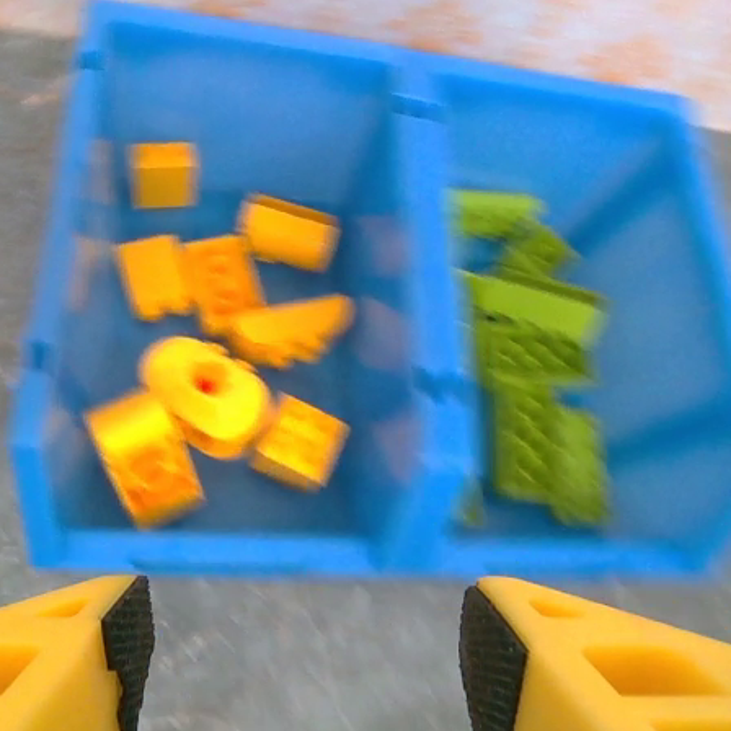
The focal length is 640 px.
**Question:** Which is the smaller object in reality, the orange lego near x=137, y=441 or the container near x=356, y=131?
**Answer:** the orange lego

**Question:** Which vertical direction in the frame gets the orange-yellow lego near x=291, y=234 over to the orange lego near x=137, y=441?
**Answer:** down

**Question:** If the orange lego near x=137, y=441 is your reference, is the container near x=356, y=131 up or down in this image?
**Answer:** up

